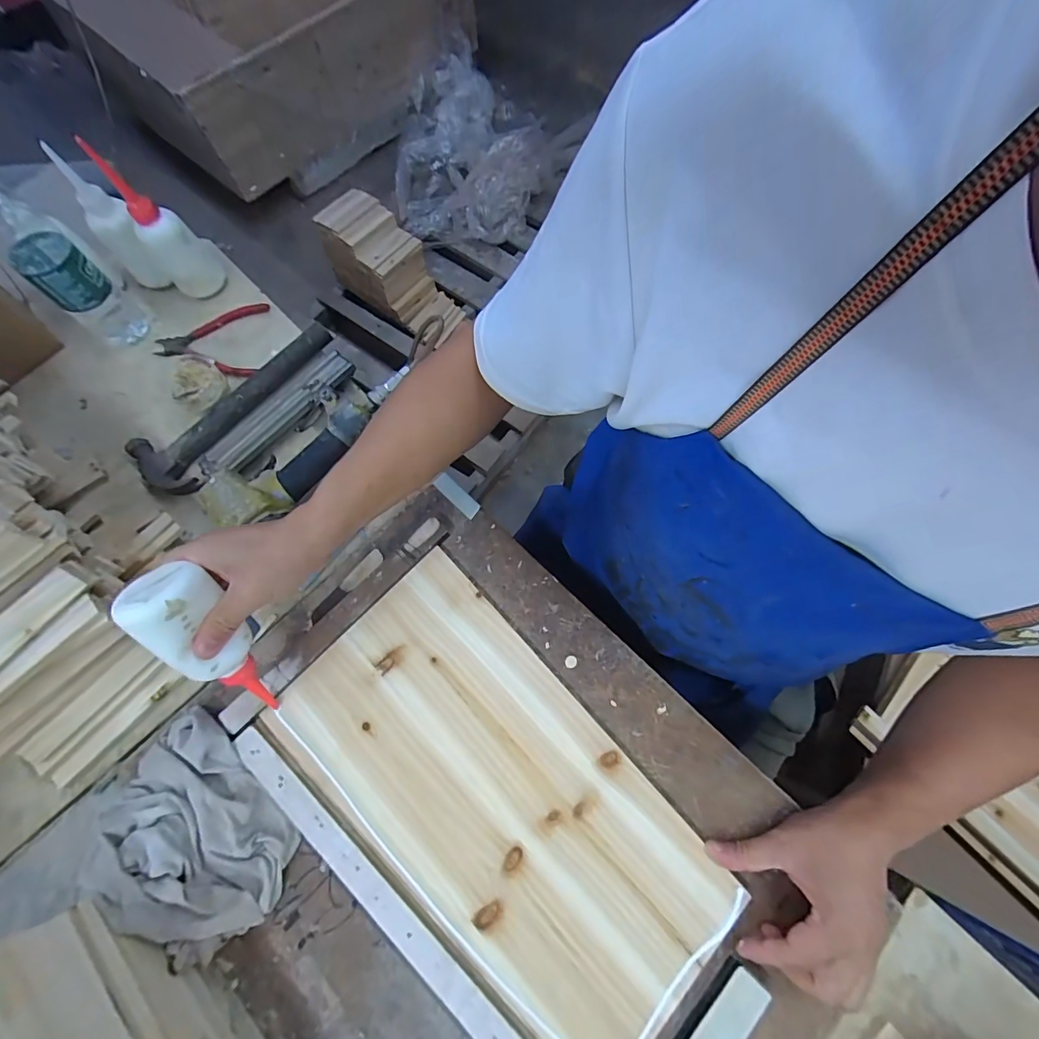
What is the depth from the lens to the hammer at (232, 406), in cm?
54.4
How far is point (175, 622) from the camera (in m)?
0.36
